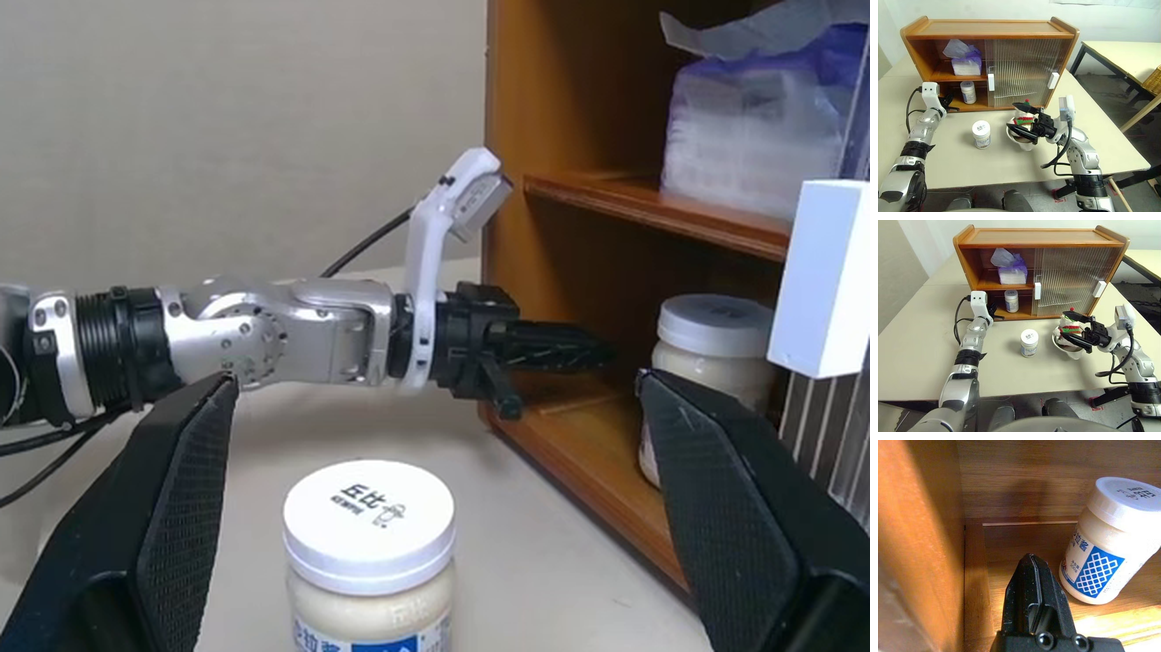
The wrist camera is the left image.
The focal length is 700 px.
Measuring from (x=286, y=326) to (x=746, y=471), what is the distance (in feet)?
0.935

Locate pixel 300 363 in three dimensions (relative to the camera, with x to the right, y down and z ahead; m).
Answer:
(-0.070, 0.020, 0.355)

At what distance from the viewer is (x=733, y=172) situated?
12.04 inches

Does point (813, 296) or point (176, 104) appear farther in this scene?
point (176, 104)

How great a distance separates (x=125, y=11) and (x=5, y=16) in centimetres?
14.1

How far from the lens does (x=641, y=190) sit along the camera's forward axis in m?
0.351

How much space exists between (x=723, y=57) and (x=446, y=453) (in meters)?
0.257

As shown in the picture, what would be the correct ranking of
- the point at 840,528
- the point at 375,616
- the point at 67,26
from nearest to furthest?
the point at 840,528 → the point at 375,616 → the point at 67,26

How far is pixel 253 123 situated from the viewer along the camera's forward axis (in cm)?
95.5

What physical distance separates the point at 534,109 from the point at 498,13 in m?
0.054

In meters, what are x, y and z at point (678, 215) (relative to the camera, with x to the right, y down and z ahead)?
(0.104, -0.048, 0.310)

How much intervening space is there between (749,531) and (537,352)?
307mm

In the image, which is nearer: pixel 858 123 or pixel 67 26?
pixel 858 123

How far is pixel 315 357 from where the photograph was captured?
0.356 metres

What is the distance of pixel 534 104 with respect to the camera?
388 mm

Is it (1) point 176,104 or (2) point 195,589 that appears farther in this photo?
(1) point 176,104

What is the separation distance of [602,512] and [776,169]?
17.9 centimetres

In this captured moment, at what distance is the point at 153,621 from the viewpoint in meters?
0.068

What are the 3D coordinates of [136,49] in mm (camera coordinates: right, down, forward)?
(-387, -358, 877)

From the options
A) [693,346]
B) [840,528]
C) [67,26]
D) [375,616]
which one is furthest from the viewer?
[67,26]

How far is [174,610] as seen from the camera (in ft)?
0.241

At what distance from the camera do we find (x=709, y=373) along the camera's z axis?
1.038 ft

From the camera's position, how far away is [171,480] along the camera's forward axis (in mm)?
75
